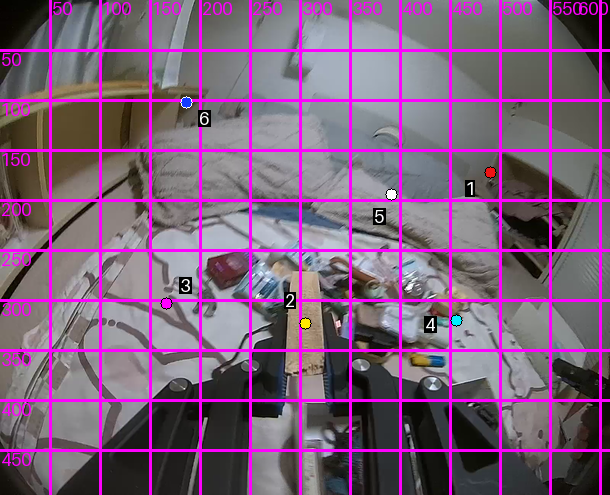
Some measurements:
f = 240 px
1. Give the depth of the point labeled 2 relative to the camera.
About 4.3 inches
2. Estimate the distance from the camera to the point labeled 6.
About 35.9 inches
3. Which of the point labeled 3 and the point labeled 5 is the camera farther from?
The point labeled 5
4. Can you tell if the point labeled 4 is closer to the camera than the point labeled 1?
Yep
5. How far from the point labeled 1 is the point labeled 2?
About 76.2 inches
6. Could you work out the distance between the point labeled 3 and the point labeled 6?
About 46.1 inches
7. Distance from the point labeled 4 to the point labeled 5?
About 19.8 inches
